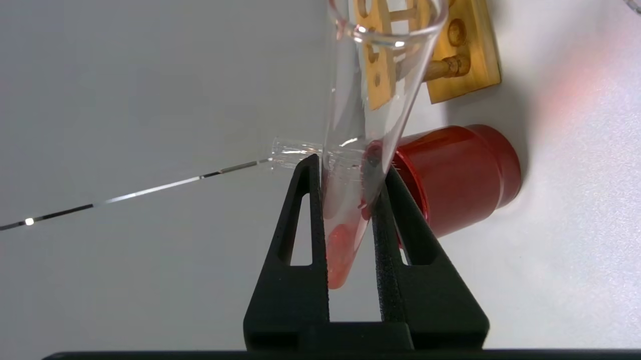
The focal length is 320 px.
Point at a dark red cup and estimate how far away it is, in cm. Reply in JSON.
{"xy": [454, 161], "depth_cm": 21.3}
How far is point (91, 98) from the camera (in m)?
0.350
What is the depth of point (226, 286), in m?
0.397
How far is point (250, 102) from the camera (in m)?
0.399
